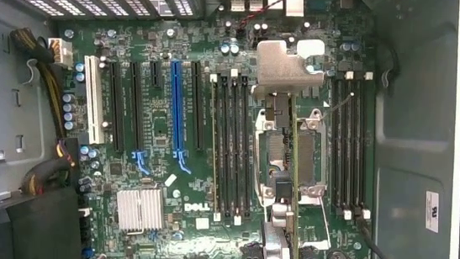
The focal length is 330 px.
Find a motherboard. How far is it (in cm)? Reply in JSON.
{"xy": [182, 153], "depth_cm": 33.5}
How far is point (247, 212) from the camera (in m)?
0.347
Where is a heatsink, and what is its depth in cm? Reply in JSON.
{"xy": [140, 208], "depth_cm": 33.8}
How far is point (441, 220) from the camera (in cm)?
24.0
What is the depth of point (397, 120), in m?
0.314
